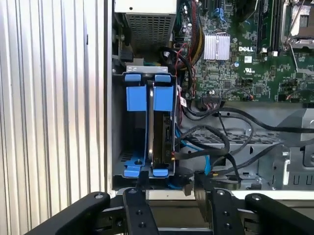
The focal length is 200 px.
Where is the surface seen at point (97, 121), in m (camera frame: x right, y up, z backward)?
(-0.111, -0.003, -0.364)

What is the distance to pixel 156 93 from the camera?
0.685ft

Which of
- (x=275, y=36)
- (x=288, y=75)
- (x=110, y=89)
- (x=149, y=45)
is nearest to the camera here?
(x=110, y=89)

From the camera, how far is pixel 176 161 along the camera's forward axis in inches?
10.66

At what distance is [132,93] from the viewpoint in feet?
0.680

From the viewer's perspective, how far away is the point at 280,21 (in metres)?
0.332

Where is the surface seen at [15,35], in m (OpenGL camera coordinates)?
(-0.253, 0.153, -0.344)

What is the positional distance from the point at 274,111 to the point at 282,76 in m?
0.067

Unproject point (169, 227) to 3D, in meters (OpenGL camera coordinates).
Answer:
(0.014, -0.117, -0.211)

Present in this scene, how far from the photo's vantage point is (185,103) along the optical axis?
30.5 cm

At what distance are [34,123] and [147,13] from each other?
296 millimetres

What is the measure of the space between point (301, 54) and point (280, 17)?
0.077m

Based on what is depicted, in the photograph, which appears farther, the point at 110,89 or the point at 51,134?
the point at 51,134

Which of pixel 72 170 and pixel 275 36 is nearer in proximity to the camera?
pixel 275 36

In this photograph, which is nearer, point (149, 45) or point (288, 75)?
point (149, 45)

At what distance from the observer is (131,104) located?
208mm

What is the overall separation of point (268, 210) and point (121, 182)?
5.99 inches

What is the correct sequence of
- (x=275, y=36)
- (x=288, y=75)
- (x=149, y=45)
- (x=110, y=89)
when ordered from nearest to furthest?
1. (x=110, y=89)
2. (x=149, y=45)
3. (x=275, y=36)
4. (x=288, y=75)

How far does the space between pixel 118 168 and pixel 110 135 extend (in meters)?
0.046

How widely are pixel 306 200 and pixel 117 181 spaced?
0.689ft

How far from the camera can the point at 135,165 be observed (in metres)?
0.238

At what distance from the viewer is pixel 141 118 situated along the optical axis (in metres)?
0.358

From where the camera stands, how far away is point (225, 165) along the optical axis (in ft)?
0.878
